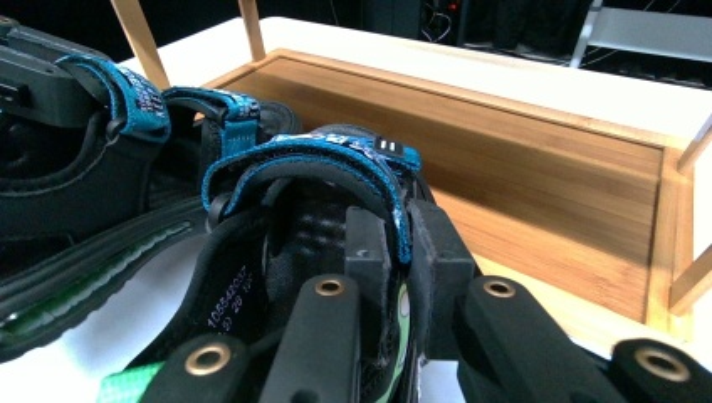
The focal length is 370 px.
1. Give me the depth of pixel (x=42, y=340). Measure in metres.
approx. 0.124 m
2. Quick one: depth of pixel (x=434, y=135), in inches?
approx. 12.9 in
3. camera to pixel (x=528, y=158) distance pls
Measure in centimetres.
approx. 29.7 cm
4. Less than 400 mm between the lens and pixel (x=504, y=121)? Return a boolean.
true
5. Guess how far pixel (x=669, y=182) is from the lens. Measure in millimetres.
approx. 264 mm
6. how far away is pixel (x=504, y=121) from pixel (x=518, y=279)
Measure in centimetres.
approx. 18.3 cm
